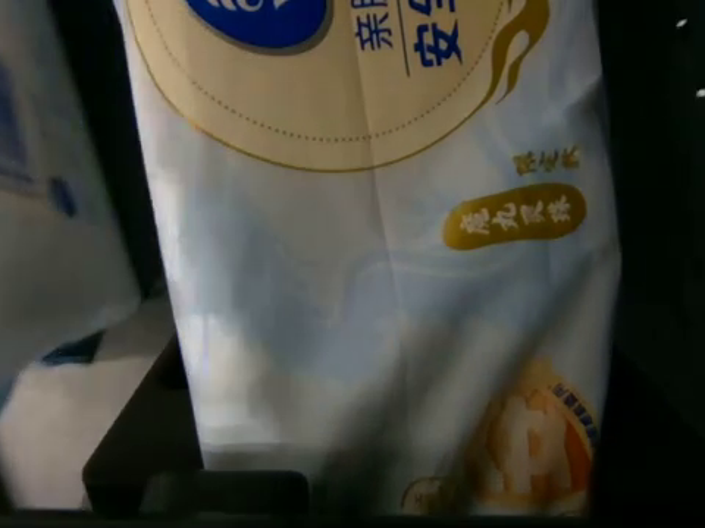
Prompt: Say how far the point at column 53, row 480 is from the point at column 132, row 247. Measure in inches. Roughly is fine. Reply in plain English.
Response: The actual distance between the point at column 53, row 480 and the point at column 132, row 247 is close to 4 in.

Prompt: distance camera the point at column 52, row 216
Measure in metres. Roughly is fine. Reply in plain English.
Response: The point at column 52, row 216 is at a depth of 0.10 m.

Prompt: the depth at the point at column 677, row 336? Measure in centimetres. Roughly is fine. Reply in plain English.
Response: In this image, the depth of the point at column 677, row 336 is roughly 21 cm.

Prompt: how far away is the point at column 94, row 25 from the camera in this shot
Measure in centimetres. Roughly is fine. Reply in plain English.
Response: The point at column 94, row 25 has a depth from the camera of 17 cm.

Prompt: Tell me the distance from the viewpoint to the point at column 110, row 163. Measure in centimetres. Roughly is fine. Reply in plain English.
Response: The distance between the lens and the point at column 110, row 163 is 17 cm.

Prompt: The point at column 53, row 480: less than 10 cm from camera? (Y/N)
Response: N

